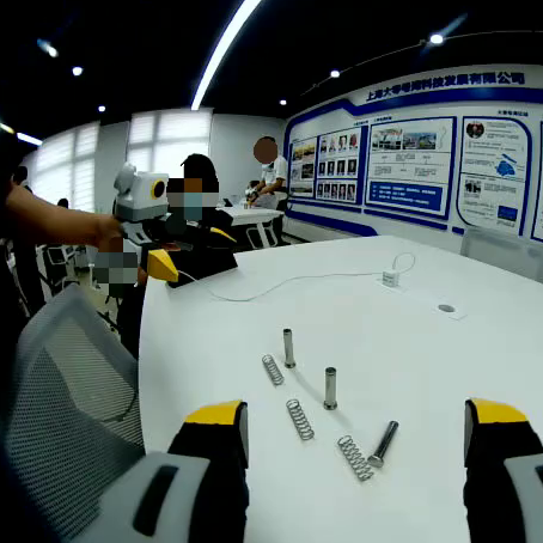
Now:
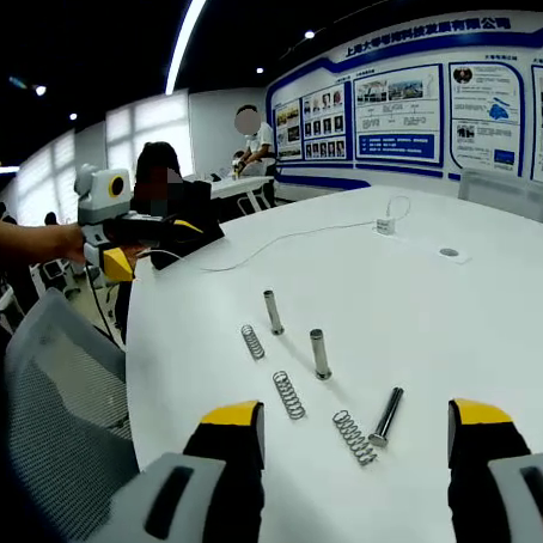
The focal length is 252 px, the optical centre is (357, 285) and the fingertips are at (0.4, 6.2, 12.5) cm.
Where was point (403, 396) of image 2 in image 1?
[398, 428]
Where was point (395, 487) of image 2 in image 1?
[389, 503]
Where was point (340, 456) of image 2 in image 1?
[342, 473]
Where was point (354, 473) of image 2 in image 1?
[354, 488]
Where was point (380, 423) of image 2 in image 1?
[378, 448]
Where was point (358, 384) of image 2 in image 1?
[360, 415]
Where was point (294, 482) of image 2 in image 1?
[301, 492]
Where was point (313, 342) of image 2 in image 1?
[327, 378]
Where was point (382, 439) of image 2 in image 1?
[379, 461]
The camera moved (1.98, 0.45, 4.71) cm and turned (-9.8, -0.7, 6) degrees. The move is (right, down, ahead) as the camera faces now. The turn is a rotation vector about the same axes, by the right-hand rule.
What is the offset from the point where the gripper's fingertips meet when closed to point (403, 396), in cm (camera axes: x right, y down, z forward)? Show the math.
Same point in image 1: (398, 428)
Lens distortion: too large to triangulate
Estimated depth ≈ 21.9 cm
Right of the camera ≈ 4.4 cm
Down from the camera ≈ 10.6 cm
From the fingertips = (right, down, depth) - fingertips = (4.4, 10.6, 21.9) - (0.4, 6.2, 12.5) = (4.0, 4.4, 9.4) cm
Would the fingertips close on that exact spot? no
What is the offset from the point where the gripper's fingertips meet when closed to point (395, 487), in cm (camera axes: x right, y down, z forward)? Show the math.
Same point in image 1: (389, 503)
Lens distortion: too large to triangulate
Estimated depth ≈ 14.3 cm
Right of the camera ≈ 2.9 cm
Down from the camera ≈ 15.2 cm
From the fingertips = (right, down, depth) - fingertips = (2.9, 15.2, 14.3) - (0.4, 6.2, 12.5) = (2.5, 9.0, 1.8) cm
Would the fingertips close on that exact spot? no
